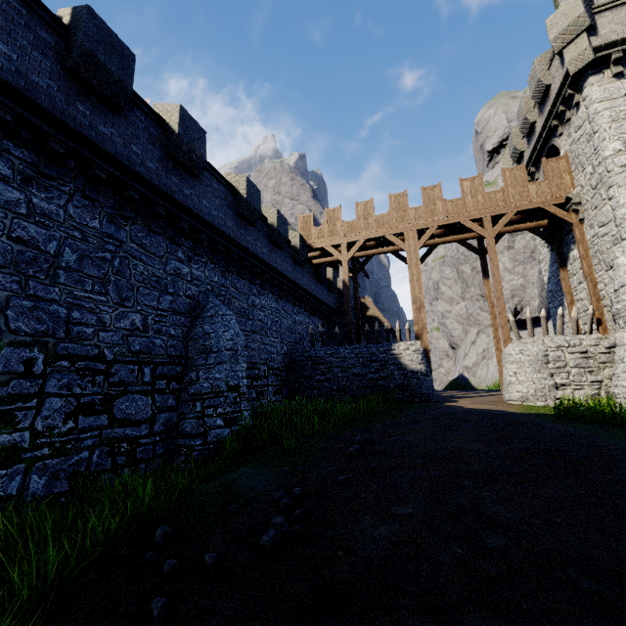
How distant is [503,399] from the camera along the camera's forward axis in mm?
16188

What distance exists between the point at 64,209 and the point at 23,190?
809 millimetres

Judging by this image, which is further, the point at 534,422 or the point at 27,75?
the point at 534,422

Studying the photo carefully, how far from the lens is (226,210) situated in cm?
1311

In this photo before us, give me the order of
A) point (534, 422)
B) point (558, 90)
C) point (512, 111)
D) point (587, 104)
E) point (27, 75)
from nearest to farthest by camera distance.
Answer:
point (27, 75) → point (534, 422) → point (587, 104) → point (558, 90) → point (512, 111)

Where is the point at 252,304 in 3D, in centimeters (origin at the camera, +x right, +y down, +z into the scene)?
(-294, -41, 1530)

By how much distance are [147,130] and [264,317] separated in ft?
30.3

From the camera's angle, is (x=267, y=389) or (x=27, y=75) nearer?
(x=27, y=75)

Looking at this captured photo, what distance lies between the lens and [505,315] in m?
15.8

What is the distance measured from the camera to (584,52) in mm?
13422

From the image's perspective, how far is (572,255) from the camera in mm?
16703

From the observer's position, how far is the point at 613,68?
13188 mm

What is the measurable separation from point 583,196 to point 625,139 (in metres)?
2.75

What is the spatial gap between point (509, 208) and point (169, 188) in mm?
16448

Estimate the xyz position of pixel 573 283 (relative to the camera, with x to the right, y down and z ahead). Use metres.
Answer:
(14.09, -1.61, 16.92)

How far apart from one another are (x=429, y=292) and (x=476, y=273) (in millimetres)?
29263

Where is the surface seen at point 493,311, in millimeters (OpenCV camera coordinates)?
(10558, -86, 18312)

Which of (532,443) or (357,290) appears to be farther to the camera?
(357,290)

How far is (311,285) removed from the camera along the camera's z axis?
2214cm

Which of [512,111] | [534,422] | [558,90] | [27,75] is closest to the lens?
[27,75]

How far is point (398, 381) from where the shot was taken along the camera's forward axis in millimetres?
16016

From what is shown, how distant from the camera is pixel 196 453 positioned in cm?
959

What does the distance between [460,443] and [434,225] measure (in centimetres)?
1309
